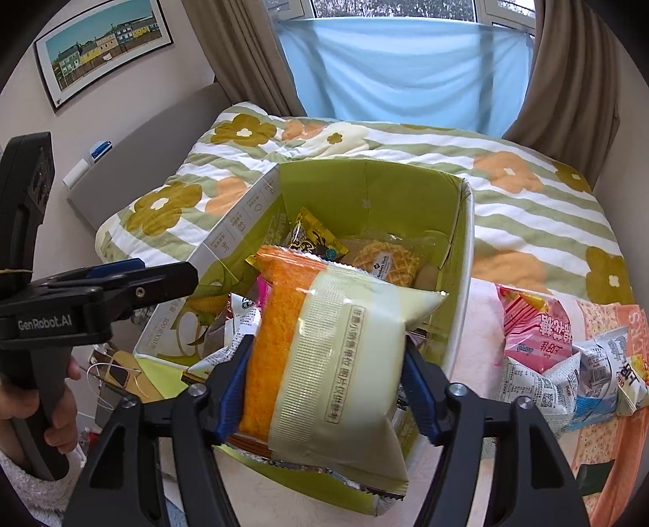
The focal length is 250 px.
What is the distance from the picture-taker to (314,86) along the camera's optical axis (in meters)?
1.084

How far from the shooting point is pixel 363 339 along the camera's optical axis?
0.092 meters

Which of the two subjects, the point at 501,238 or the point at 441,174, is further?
the point at 501,238

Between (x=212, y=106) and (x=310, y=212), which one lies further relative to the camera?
(x=212, y=106)

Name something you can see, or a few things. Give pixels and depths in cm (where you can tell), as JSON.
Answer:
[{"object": "blue curtain", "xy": [406, 69], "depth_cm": 86.3}, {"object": "pink bag", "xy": [536, 333]}]

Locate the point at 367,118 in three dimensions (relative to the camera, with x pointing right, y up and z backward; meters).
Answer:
(0.237, 0.868, -1.162)

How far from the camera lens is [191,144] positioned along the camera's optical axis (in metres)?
0.996

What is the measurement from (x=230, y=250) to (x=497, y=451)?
1.002 ft

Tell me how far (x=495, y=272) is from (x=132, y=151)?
1.394 metres

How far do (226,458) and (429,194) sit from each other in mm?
387

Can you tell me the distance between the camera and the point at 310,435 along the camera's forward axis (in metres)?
0.079

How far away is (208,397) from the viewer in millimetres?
72

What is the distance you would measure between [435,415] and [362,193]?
0.890ft

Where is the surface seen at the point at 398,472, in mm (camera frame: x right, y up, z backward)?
(32, -86, -79)

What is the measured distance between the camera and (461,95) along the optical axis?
0.855 m

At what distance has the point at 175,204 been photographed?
742 millimetres

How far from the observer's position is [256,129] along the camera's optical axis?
97.6cm
